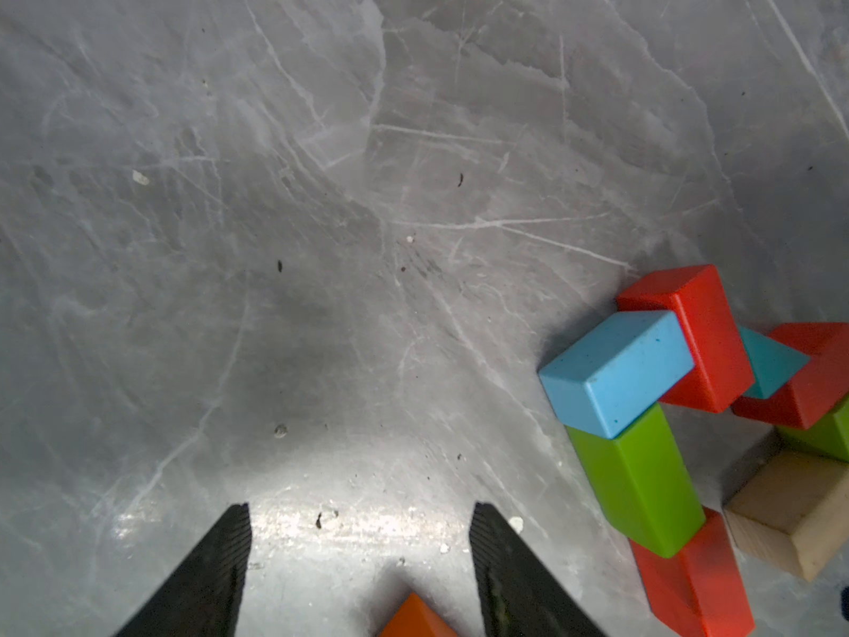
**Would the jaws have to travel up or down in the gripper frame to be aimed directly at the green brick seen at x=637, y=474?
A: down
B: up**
A

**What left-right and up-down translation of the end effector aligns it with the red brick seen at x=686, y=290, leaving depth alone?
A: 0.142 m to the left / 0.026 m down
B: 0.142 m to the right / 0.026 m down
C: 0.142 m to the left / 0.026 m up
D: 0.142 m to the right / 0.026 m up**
D

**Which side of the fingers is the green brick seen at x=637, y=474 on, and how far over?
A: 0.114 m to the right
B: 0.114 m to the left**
A

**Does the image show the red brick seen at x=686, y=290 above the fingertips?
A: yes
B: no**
A

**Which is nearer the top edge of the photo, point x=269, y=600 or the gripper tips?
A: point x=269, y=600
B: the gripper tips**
B

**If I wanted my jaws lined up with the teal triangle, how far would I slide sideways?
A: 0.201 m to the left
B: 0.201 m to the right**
B

